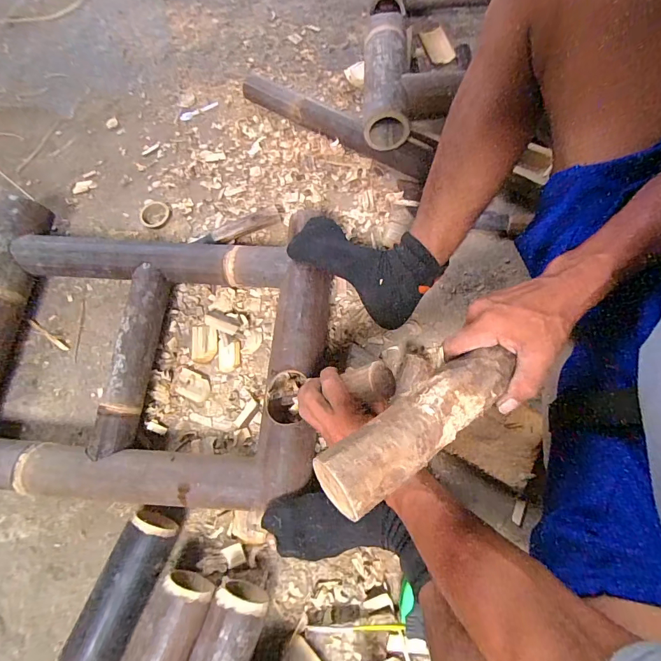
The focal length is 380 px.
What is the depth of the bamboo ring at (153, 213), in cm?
74.1
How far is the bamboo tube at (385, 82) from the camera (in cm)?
70.5
